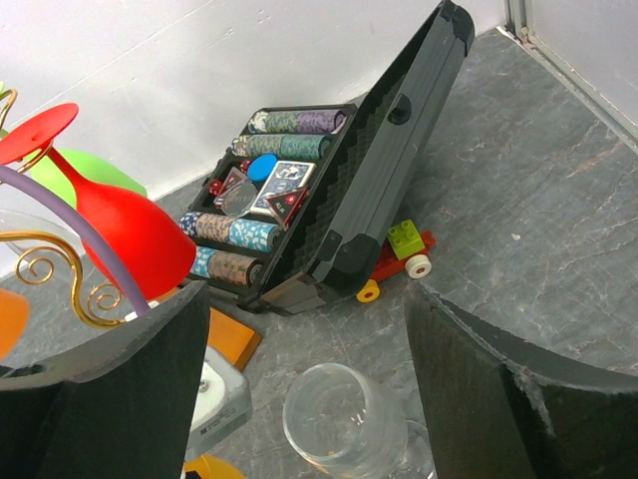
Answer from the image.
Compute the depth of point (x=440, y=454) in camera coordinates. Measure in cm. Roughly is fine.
11 cm

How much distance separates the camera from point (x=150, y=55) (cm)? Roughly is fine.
66 cm

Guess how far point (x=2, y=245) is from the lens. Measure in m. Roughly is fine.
0.89 m

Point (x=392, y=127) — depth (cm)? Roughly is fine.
37 cm

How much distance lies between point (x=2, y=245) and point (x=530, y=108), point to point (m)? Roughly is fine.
1.02 m

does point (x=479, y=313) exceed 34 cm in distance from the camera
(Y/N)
Y

